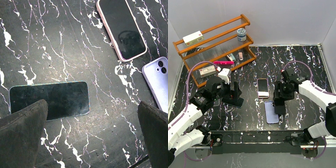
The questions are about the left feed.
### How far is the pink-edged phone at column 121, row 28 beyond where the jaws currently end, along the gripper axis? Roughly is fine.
23 cm along the approach axis.

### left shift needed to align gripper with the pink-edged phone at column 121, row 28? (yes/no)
no

